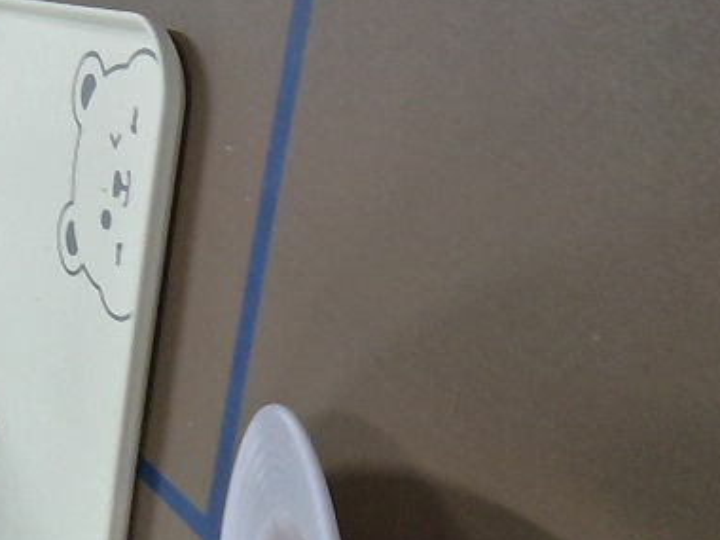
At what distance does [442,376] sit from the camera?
9.28 inches

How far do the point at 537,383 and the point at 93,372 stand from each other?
0.246 meters

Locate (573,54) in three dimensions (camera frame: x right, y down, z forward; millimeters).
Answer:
(47, -48, 205)

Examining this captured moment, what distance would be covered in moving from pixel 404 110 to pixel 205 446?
0.514ft

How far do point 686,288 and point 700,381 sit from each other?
19 mm

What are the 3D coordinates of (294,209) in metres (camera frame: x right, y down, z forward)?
(-0.022, -0.020, 0.288)

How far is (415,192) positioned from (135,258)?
0.526 ft

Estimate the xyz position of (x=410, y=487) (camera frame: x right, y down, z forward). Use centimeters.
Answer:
(1.4, 6.1, 24.5)

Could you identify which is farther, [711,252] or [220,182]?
[220,182]

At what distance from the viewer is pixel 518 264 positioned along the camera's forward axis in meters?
0.217

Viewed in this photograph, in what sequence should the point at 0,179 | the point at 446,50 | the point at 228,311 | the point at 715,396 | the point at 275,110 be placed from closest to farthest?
the point at 715,396 < the point at 446,50 < the point at 275,110 < the point at 228,311 < the point at 0,179

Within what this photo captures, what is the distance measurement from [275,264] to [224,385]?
5.6 cm

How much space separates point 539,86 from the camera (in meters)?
0.213

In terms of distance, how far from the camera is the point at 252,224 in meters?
0.306

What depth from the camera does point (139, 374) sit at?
36.2 cm

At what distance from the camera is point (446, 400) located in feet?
0.769

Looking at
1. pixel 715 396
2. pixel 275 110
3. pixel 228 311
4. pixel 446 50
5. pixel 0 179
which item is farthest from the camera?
pixel 0 179

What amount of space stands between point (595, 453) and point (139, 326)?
0.216 m

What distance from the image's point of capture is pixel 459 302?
0.231 meters

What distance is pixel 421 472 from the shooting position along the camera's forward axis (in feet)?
0.792

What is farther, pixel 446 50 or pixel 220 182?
pixel 220 182

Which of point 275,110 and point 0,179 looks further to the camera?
point 0,179

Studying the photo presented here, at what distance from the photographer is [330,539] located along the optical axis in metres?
0.182
